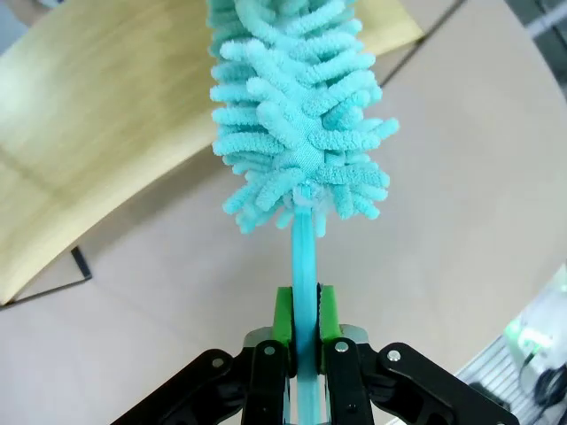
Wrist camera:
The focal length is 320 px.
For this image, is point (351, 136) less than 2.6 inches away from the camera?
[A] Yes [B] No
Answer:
[B]
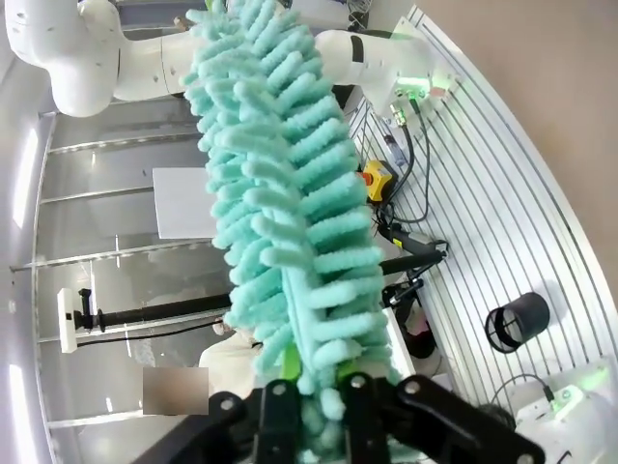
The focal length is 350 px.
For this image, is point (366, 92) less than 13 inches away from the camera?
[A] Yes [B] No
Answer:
[B]
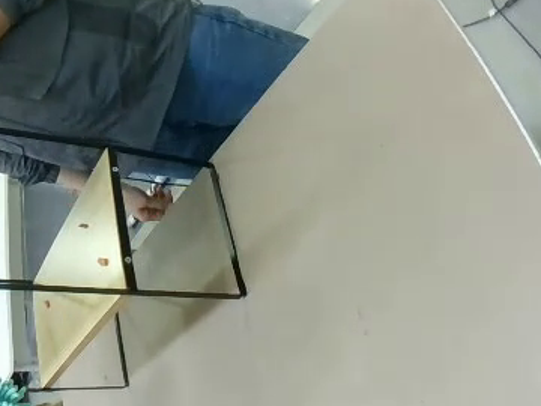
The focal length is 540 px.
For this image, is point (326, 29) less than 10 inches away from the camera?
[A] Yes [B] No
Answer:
[B]
